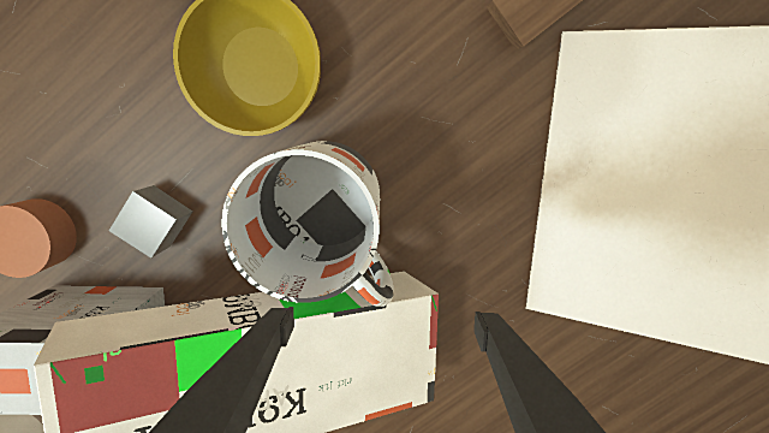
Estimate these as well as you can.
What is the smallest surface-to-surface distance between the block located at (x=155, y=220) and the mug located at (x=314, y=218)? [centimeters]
5
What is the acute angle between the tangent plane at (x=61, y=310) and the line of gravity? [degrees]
0
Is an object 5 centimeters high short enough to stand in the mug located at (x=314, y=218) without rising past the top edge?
yep
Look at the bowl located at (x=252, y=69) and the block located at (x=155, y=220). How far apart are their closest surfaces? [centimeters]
6
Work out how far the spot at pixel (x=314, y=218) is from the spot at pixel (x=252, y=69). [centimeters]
10
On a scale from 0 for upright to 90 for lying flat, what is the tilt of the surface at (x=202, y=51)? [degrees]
37
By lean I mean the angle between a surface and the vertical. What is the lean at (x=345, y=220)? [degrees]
90
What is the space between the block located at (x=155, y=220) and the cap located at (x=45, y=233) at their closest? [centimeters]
4
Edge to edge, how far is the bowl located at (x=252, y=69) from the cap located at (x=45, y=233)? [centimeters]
12
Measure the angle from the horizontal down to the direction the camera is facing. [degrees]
78
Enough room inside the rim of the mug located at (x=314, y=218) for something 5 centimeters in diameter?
yep
